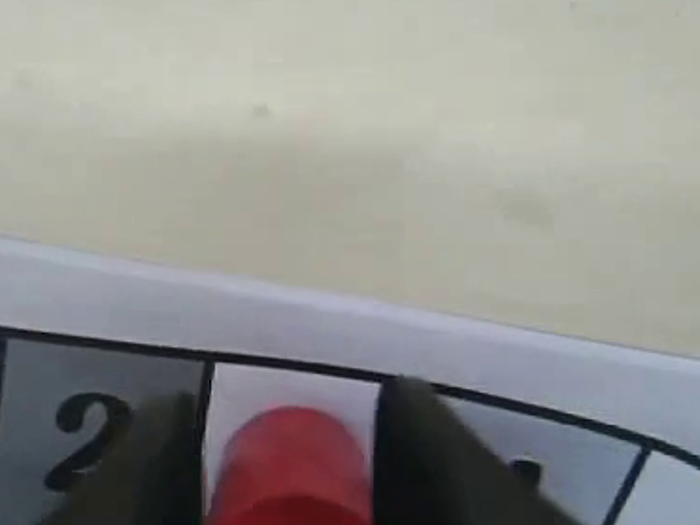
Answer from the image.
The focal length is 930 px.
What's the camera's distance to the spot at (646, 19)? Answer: 200 millimeters.
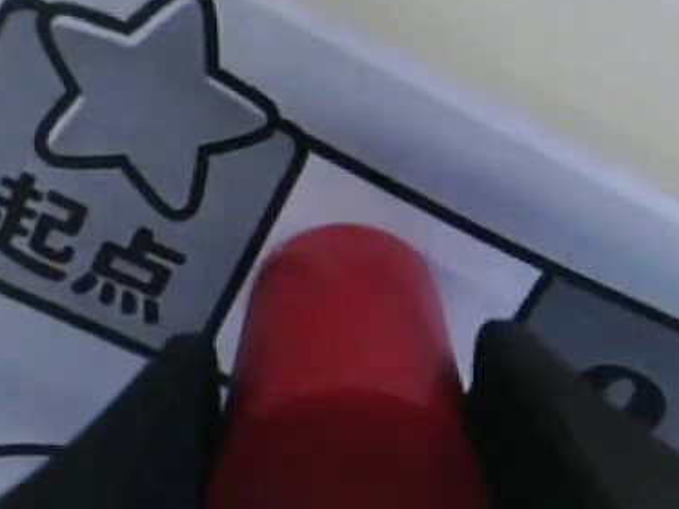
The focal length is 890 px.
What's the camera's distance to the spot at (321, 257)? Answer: 140 millimeters.
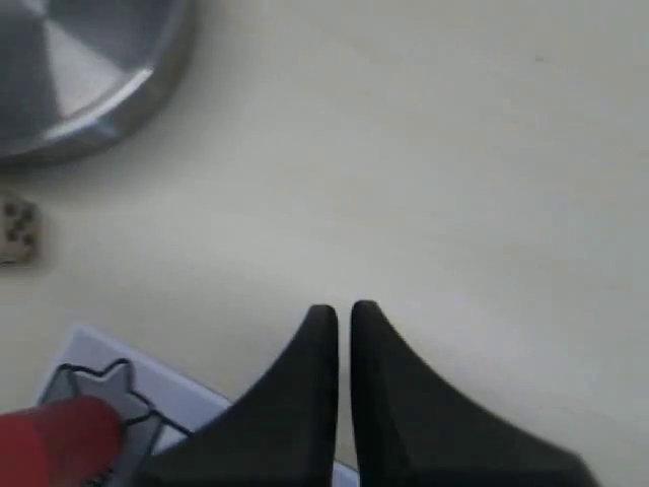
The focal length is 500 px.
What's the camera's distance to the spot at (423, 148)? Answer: 239 millimeters.
